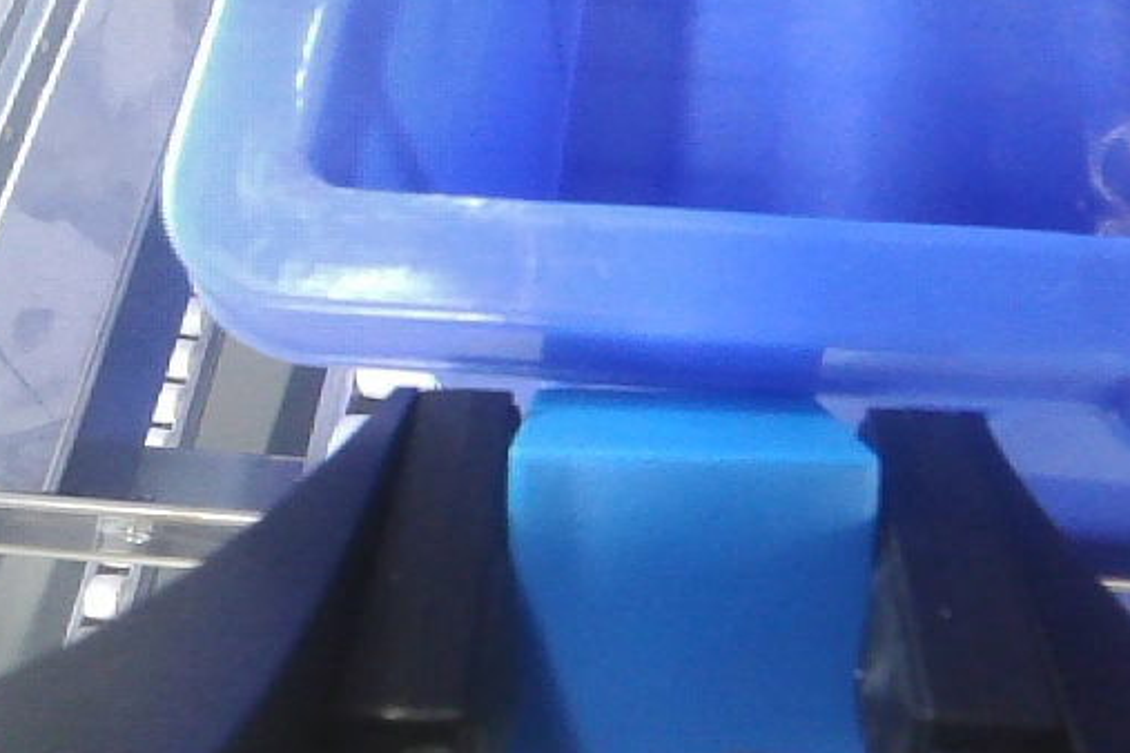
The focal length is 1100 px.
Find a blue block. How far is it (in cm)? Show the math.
Pixel: (689, 587)
Opposite edges: (515, 606), (865, 613)
Span in pixels = √((865 - 515)² + (613 - 606)²) = 350 px
Real span ≈ 3.2 cm
Distance from the camera = focal length · real span / span in pixels = 1100 · 3.2 / 350 = 10.1 cm
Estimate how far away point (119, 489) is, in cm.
28.5
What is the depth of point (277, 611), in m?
0.077
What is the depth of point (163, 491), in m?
0.288
